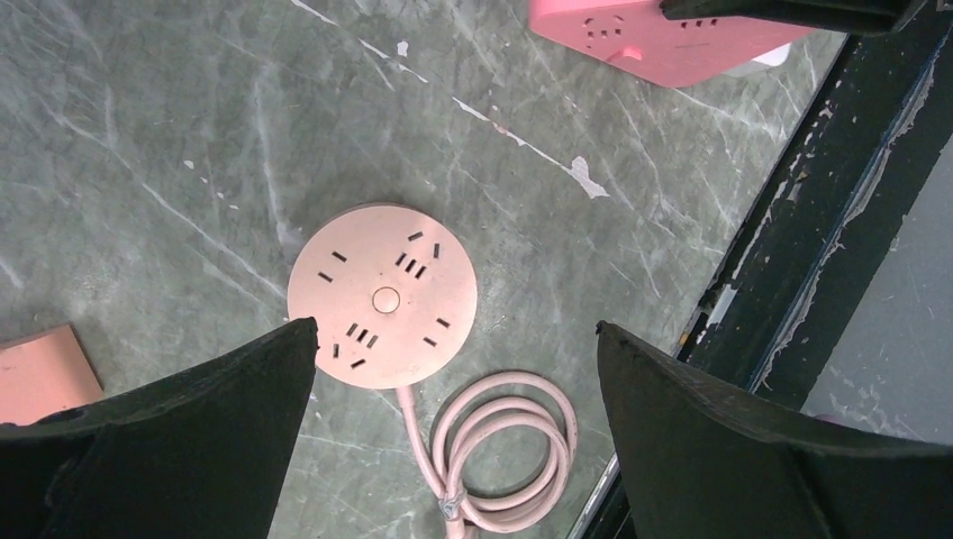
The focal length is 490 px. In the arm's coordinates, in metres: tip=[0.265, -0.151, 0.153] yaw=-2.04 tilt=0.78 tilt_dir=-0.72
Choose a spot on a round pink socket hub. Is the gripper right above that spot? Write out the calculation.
Round pink socket hub: at (382, 283)
Spot straight below the gripper: (415, 275)
Offset right in the image ≈ -0.018 m
Offset up in the image ≈ -0.005 m
Image right, in the arm's axes = (cos(yaw), sin(yaw)) = (cos(-2.04), sin(-2.04)) = (-0.452, -0.892)
Image up, in the arm's axes = (-sin(yaw), cos(yaw)) = (0.892, -0.452)
Move = offset right × image right + offset up × image up = -0.018 × (-0.452, -0.892) + (-0.005) × (0.892, -0.452) = (0.004, 0.018) m
New position = tip + move = (0.265, -0.151) + (0.004, 0.018) = (0.269, -0.133) m
Distance to move = √(0.004² + 0.018²) = 0.018 m
Lined up (within 0.02 m)? 0.018 < 0.02, so yes
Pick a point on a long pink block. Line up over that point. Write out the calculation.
Long pink block: at (47, 378)
Spot straight below the gripper: (415, 275)
Offset right in the image ≈ -0.176 m
Offset up in the image ≈ -0.046 m
Image right, in the arm's axes = (cos(yaw), sin(yaw)) = (cos(-2.04), sin(-2.04)) = (-0.452, -0.892)
Image up, in the arm's axes = (-sin(yaw), cos(yaw)) = (0.892, -0.452)
Move = offset right × image right + offset up × image up = -0.176 × (-0.452, -0.892) + (-0.046) × (0.892, -0.452) = (0.039, 0.178) m
New position = tip + move = (0.265, -0.151) + (0.039, 0.178) = (0.304, 0.027) m
Distance to move = √(0.039² + 0.178²) = 0.182 m
Lined up before moving (within 0.02 m)? 0.182 ≥ 0.02, so no
